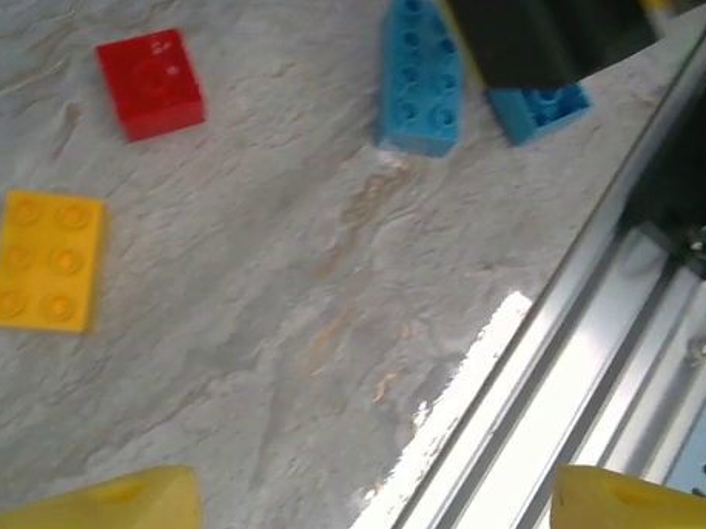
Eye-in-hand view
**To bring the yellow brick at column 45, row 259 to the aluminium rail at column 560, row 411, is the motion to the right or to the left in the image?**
right

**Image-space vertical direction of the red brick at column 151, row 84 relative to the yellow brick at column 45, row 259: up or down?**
up

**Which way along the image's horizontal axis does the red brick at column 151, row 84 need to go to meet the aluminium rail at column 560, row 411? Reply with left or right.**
right

